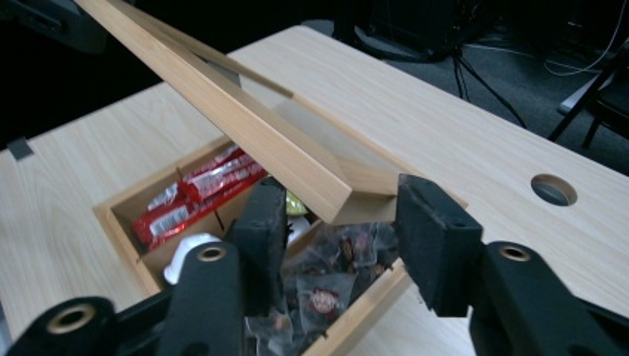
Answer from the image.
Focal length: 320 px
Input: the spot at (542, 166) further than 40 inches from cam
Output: No
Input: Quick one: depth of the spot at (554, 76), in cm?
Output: 163.2
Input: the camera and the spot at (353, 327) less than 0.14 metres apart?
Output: No
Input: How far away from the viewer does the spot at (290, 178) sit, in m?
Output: 0.090
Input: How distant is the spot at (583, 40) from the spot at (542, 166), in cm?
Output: 187.7
